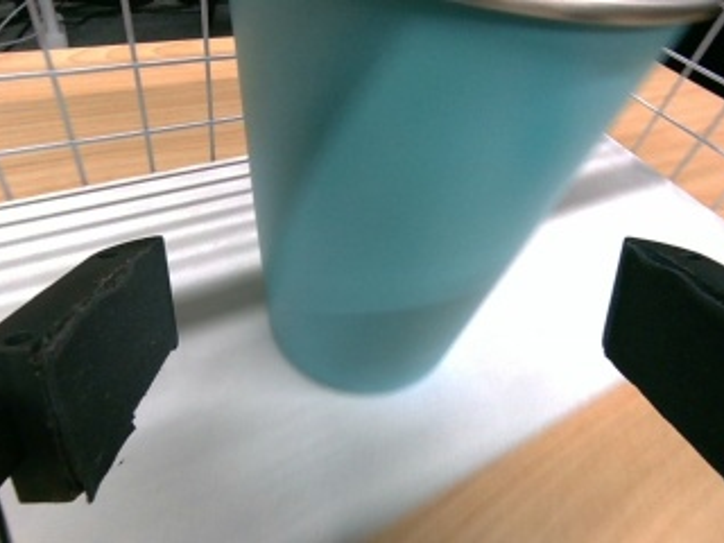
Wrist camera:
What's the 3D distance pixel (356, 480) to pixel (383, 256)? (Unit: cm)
7.3

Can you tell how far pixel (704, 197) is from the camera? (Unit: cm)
28.8

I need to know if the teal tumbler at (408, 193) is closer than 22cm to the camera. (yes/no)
yes

